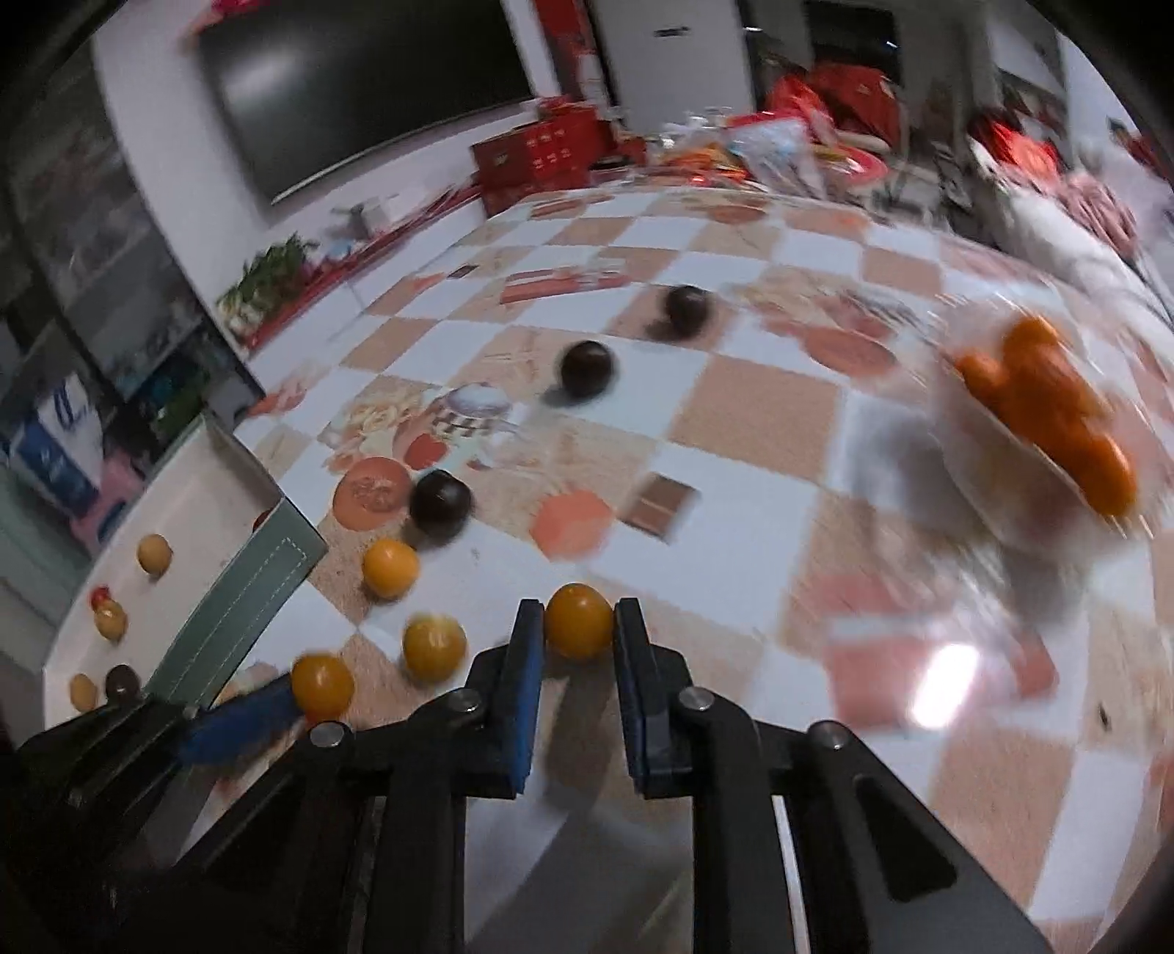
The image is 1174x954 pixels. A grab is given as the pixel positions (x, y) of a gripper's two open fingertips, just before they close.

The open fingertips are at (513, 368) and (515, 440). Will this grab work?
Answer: No

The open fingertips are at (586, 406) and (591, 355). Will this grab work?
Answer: Yes

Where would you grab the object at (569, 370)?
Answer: [[539, 384], [640, 376]]

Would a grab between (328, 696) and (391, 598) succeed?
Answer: No

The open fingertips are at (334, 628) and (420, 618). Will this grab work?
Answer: No

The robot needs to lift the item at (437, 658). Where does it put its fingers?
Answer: [[406, 710], [481, 600]]

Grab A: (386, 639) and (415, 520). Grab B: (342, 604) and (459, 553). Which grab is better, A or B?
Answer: B

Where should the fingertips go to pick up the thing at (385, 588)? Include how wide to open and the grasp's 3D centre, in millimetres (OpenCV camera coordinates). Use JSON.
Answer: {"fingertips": [[349, 577], [453, 569]], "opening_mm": 49, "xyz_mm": [-67, 27, 159]}

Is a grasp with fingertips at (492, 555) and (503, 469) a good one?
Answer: No

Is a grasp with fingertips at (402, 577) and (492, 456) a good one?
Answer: No

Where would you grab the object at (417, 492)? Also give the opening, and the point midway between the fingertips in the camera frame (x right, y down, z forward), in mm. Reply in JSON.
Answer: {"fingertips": [[386, 519], [523, 506]], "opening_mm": 62, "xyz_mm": [-49, 4, 170]}

